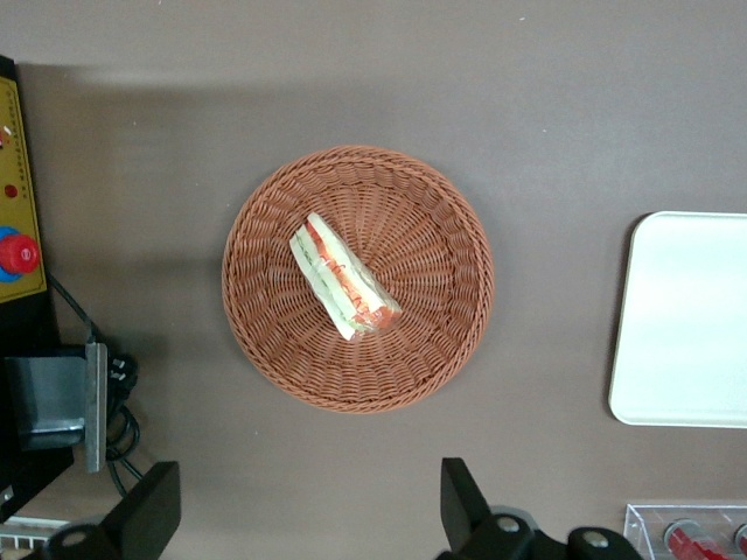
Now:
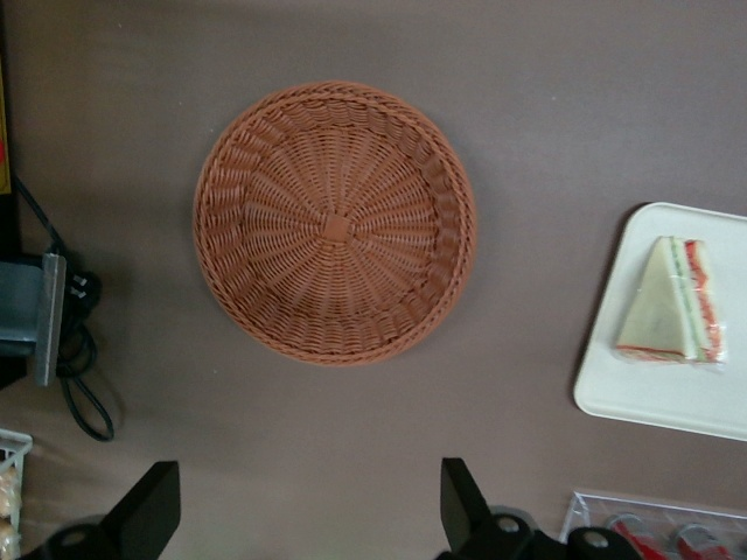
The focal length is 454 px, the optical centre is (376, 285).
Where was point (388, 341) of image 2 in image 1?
[422, 381]
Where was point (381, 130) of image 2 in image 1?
[388, 183]
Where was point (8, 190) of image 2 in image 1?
[44, 288]
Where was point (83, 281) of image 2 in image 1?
[122, 364]
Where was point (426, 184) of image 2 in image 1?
[437, 227]
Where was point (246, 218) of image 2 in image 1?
[271, 282]
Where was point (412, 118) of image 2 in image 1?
[418, 170]
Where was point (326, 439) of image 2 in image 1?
[373, 485]
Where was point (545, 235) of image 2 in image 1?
[557, 257]
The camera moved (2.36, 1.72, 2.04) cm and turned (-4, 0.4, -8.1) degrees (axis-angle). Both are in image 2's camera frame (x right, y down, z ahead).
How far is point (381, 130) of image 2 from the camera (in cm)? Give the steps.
In image 1: (388, 183)
Lens distortion: small
With the camera's turn undone = (388, 183) rotated by (4, -0.4, 8.1) degrees = (402, 152)
Parallax in y = 152 − 130 = 22 px
Pixels from centre = 152 − 285 = -133 px
Depth = (focal length × move down − pixels from centre × move ahead) ÷ parallax = (454 × 1.72 − (-133) × 2.04) ÷ 22 = (780.88 − (-271.32)) ÷ 22 = 1052.2 ÷ 22 = 47.8 cm
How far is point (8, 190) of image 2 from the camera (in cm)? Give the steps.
In image 1: (44, 288)
Lens distortion: small
With the camera's turn undone = (44, 288) rotated by (4, -0.4, 8.1) degrees = (42, 209)
Parallax in x = 42 − 8 = 34 px
Pixels from centre = 42 − 376 = -334 px
Depth = (focal length × move right − pixels from centre × move ahead) ÷ parallax = (454 × 2.36 − (-334) × 2.04) ÷ 34 = (1071.44 − (-681.36)) ÷ 34 = 1752.8 ÷ 34 = 51.6 cm
